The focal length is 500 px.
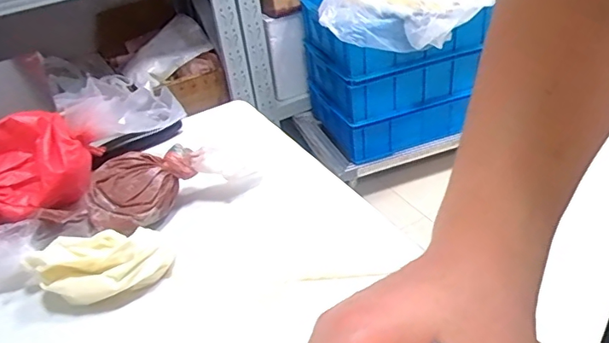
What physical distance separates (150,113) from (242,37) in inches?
54.33

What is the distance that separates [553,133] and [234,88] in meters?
1.665

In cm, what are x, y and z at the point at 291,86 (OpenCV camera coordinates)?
(-5.2, -33.2, 196.4)

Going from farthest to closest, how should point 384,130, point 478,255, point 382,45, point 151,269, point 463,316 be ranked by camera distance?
point 384,130
point 382,45
point 151,269
point 478,255
point 463,316

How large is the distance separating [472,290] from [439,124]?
65.06 inches

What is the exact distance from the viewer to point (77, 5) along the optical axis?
61.70 inches

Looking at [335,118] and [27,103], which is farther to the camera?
[335,118]

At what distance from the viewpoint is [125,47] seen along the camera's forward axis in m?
2.126

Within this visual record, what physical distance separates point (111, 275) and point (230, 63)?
5.046ft

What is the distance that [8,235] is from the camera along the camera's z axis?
36.0 centimetres

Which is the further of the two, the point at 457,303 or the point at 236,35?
the point at 236,35

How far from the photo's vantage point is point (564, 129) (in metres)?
0.247

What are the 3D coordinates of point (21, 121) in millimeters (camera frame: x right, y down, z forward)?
(-241, -42, 427)

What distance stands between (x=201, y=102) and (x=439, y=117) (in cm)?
85.2

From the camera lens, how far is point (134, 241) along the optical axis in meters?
0.339

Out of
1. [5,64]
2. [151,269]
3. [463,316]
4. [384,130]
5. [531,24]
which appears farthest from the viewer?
[384,130]

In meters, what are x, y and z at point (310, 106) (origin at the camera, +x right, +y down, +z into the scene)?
(0.026, -0.266, 2.046)

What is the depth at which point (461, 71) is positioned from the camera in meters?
1.682

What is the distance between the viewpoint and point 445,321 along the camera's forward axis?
0.192m

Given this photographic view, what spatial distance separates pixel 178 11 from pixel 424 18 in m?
1.084

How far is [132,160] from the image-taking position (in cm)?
40.2

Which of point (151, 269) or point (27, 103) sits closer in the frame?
point (151, 269)

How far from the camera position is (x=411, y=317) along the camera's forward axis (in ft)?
0.637
